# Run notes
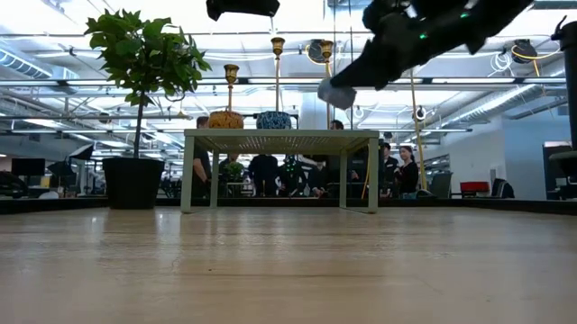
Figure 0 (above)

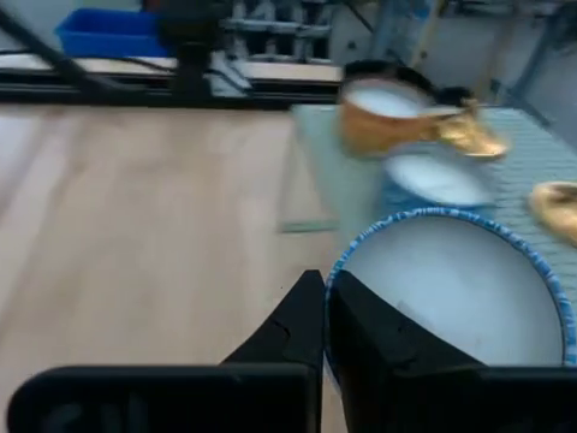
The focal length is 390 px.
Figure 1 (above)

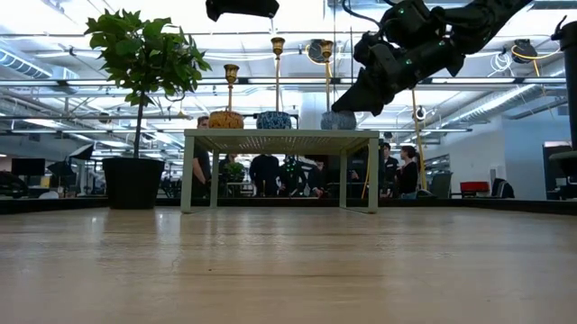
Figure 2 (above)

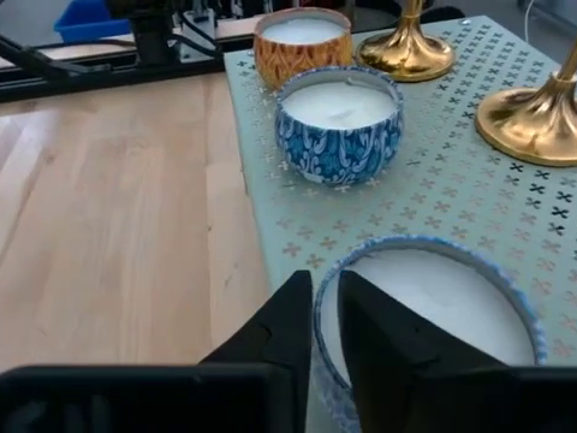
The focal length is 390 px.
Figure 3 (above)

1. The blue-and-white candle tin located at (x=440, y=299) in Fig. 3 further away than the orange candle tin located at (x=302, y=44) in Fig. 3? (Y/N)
N
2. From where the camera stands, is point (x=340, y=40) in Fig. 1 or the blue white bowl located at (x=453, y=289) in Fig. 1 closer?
the blue white bowl located at (x=453, y=289) in Fig. 1
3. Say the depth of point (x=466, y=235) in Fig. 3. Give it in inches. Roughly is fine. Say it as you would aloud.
seven inches
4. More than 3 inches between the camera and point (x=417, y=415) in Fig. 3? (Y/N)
N
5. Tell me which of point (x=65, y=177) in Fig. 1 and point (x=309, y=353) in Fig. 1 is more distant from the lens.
point (x=65, y=177) in Fig. 1
